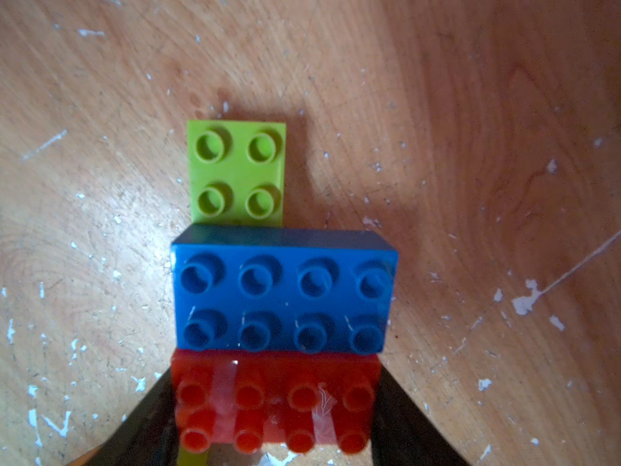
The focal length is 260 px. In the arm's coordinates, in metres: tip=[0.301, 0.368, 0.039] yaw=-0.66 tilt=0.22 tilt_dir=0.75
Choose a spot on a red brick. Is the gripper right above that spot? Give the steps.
Red brick: pixel (274, 420)
Going straight down, the gripper lands at: (278, 377)
Offset right in the image: about -0.002 m
Offset up in the image: about 0.001 m
Image right, in the arm's axes = (cos(yaw), sin(yaw)) = (cos(-0.66), sin(-0.66)) = (0.790, -0.613)
Image up, in the arm's axes = (-sin(yaw), cos(yaw)) = (0.613, 0.790)
Move = offset right * image right + offset up * image up = -0.002 * (0.790, -0.613) + 0.001 * (0.613, 0.790) = (-0.001, 0.002) m
Target = tip + move = (0.301, 0.368) + (-0.001, 0.002) = (0.300, 0.370) m
Distance to move = sqrt((-0.001)^2 + 0.002^2) = 0.002 m
Lined up (within 0.02 m)? 0.002 < 0.02, so yes
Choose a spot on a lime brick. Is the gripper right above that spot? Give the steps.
Lime brick: pixel (238, 173)
Going straight down, the gripper lands at: (278, 377)
Offset right in the image: about -0.014 m
Offset up in the image: about 0.068 m
Image right, in the arm's axes = (cos(yaw), sin(yaw)) = (cos(-0.66), sin(-0.66)) = (0.790, -0.613)
Image up, in the arm's axes = (-sin(yaw), cos(yaw)) = (0.613, 0.790)
Move = offset right * image right + offset up * image up = -0.014 * (0.790, -0.613) + 0.068 * (0.613, 0.790) = (0.031, 0.062) m
Target = tip + move = (0.301, 0.368) + (0.031, 0.062) = (0.332, 0.430) m
Distance to move = sqrt(0.031^2 + 0.062^2) = 0.069 m
Lined up (within 0.02 m)? 0.069 >= 0.02, so no
